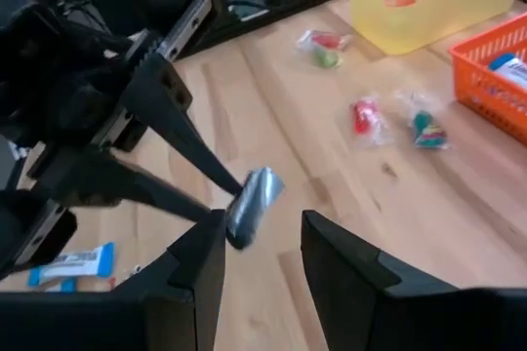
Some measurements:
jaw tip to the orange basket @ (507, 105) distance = 28.3 centimeters.
